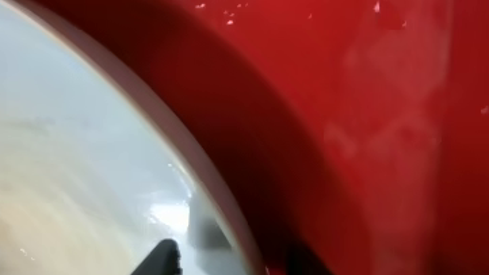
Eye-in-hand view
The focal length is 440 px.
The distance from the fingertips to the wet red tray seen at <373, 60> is 5.1 cm.
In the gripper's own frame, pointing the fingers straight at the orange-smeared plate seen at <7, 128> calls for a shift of 5.1 cm left and 2.4 cm up.
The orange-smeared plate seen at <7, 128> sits 5.9 cm from the gripper's fingertips.
